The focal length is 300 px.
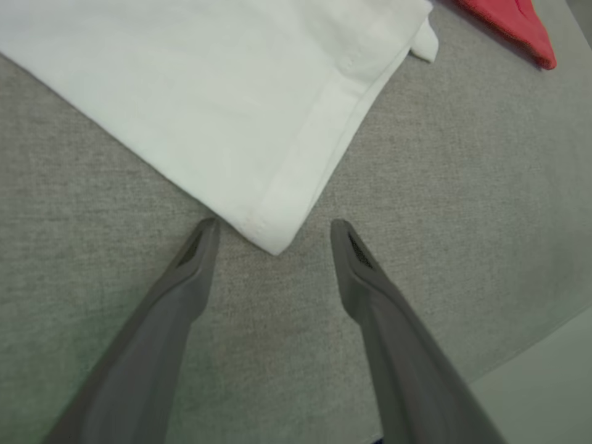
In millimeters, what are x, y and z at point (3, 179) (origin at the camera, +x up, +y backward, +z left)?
(11, -67, 74)

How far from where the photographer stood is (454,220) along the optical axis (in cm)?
15.0

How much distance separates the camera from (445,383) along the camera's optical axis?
0.058 metres

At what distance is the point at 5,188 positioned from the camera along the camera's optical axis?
0.067 metres

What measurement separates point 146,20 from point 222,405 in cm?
12.3

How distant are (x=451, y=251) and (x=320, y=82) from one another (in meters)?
0.096

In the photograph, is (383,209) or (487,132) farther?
(487,132)

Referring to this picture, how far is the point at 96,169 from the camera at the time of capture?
7.7 centimetres

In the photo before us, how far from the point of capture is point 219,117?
0.323ft

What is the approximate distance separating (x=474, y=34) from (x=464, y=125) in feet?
0.225

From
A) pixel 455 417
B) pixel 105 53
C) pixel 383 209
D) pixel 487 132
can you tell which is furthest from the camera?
pixel 487 132

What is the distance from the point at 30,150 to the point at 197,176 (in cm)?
4.4

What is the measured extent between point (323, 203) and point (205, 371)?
0.226 feet

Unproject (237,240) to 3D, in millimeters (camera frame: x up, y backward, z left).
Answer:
(-6, -97, 19)

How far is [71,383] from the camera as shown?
72mm

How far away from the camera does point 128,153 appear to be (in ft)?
0.274

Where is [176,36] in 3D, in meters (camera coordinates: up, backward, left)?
(0.062, -0.093, 0.039)

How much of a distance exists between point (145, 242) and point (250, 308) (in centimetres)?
3.8

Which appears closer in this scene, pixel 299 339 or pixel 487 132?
pixel 299 339

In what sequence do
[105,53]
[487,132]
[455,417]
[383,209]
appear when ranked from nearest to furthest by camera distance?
1. [455,417]
2. [105,53]
3. [383,209]
4. [487,132]

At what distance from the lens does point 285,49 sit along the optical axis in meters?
0.113

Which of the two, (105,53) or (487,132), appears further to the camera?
(487,132)

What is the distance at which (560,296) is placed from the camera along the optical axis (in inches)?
7.50
